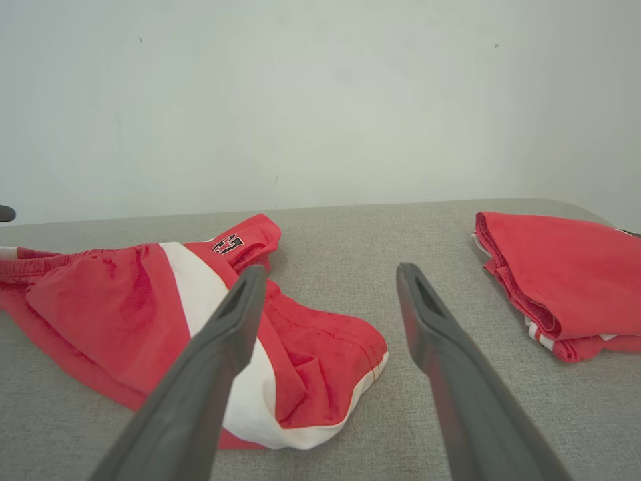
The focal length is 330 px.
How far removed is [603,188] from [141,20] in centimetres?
87.6

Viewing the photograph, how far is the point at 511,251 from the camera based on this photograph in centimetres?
27.5

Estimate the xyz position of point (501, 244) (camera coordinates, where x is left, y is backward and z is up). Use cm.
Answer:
(-16.4, -28.5, -0.3)

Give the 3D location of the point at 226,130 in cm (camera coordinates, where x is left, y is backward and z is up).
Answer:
(16.8, -61.7, 19.7)

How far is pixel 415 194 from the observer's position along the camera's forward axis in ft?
2.099

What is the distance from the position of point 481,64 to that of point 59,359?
66.2cm

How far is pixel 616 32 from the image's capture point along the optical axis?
0.496m

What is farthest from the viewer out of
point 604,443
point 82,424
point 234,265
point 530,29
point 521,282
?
point 530,29

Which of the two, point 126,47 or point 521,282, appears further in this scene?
point 126,47

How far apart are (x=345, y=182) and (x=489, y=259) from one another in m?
0.366

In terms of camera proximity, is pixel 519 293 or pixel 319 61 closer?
pixel 519 293

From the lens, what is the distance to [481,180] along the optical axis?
0.618 meters

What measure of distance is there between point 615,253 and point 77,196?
868 millimetres

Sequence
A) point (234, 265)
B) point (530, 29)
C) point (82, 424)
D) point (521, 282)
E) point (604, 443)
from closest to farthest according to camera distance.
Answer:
point (604, 443)
point (82, 424)
point (521, 282)
point (234, 265)
point (530, 29)

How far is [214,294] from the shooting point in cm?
24.4

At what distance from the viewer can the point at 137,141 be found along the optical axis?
2.087 feet

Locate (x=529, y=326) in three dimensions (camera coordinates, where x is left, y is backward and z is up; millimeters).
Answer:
(-158, -231, -64)

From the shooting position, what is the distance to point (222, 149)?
631mm

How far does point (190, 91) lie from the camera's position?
59.2 centimetres

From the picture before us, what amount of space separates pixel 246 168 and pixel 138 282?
416 millimetres

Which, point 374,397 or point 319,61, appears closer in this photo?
point 374,397

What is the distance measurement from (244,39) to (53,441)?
0.570 meters

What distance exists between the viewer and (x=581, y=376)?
200mm
